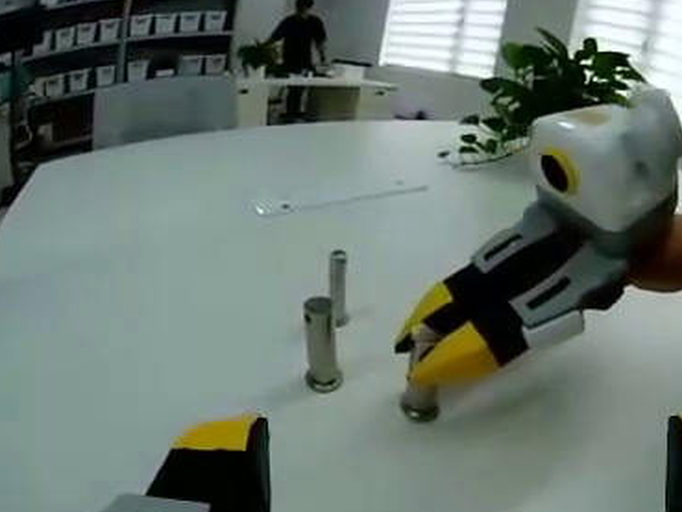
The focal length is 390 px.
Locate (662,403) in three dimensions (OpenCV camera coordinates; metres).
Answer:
(0.244, 0.124, 0.215)

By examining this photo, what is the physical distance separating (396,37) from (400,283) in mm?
4135

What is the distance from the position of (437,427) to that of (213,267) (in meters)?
0.276

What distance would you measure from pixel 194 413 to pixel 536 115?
0.844m

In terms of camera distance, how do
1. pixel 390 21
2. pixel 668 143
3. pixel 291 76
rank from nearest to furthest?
pixel 668 143 < pixel 291 76 < pixel 390 21

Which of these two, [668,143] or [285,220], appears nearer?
[668,143]

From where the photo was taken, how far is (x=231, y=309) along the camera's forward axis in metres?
0.338

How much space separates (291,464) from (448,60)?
3.696 m

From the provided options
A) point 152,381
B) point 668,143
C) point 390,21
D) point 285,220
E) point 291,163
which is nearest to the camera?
point 668,143

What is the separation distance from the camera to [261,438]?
102 mm

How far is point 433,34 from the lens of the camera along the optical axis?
10.800ft

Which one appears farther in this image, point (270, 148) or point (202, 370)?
point (270, 148)

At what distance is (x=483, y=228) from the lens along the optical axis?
514mm

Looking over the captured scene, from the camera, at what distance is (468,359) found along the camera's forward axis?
189mm

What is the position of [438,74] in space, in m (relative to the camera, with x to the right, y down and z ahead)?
(0.824, -1.688, 3.274)

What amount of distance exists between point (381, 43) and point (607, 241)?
14.672 ft

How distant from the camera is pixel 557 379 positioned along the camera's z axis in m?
0.257

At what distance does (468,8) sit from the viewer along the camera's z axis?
2.865m

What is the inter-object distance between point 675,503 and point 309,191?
590 millimetres

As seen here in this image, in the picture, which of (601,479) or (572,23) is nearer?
(601,479)

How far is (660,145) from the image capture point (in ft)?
0.426

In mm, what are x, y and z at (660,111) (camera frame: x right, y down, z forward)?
(142, -70, 127)

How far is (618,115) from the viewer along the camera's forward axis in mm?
148
